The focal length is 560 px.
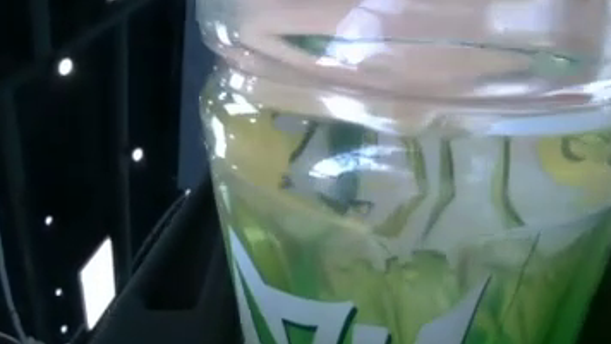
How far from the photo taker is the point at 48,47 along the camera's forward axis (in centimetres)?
319.0

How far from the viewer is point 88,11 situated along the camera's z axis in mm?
3307

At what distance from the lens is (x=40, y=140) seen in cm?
336.3

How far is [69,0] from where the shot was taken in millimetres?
3185

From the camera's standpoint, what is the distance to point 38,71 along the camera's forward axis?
3189 mm

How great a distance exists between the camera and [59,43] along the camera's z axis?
3.23 m

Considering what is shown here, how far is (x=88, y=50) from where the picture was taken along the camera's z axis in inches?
133.86

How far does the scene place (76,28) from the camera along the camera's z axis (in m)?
3.29
